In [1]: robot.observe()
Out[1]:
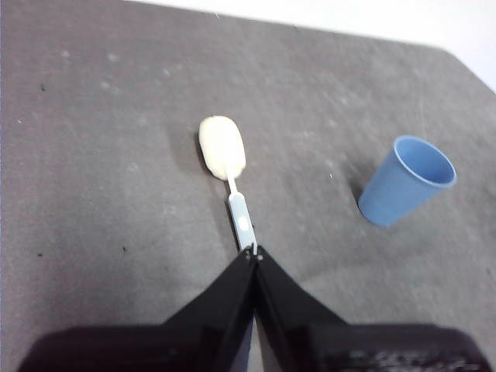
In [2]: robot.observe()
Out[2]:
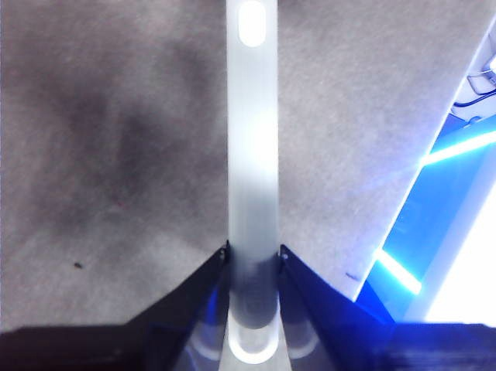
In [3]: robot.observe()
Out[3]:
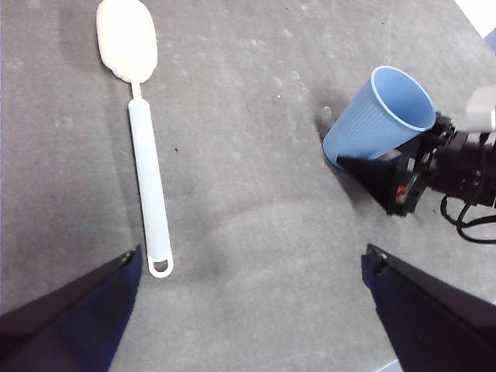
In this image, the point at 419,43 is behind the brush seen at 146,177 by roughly 38 cm.
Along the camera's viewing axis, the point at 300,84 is 48 cm out.
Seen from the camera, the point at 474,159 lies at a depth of 32 cm.
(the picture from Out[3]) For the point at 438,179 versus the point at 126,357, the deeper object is the point at 438,179.
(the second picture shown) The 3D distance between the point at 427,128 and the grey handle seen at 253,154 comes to 13 cm.
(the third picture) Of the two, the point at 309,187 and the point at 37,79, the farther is the point at 309,187.
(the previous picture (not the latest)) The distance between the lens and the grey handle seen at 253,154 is 12 cm.
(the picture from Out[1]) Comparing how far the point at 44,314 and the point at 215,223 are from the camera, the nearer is the point at 44,314.
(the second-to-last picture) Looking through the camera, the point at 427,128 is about 20 cm away.
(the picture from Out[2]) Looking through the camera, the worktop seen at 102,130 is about 20 cm away.
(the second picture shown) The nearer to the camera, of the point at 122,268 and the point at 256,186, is the point at 256,186.
